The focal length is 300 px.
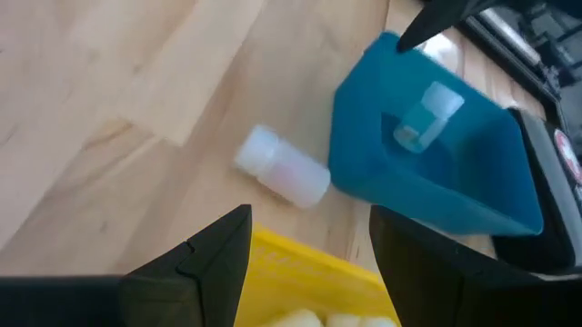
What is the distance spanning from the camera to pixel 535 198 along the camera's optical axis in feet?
0.823

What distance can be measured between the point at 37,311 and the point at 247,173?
15.9cm

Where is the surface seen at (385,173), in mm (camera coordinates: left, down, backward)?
(-64, 5, -194)

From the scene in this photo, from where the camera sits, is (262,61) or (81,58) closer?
(81,58)

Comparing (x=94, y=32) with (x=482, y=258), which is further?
(x=94, y=32)

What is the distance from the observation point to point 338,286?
0.163 m

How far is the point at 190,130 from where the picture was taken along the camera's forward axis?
0.195 m

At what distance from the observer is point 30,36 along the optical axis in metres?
0.168

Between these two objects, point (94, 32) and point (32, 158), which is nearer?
point (32, 158)

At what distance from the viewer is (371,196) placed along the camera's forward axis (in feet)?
0.771

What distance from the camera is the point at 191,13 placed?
0.230m

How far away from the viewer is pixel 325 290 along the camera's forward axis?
0.564 ft

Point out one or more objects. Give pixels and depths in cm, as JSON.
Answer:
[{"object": "teal bin", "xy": [428, 163], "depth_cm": 31.0}]

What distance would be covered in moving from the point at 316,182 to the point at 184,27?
0.506 ft

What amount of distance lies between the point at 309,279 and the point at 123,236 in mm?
103

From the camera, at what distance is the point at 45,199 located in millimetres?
145

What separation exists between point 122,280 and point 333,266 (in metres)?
0.122

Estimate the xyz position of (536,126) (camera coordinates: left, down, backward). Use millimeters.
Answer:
(-277, -44, -324)
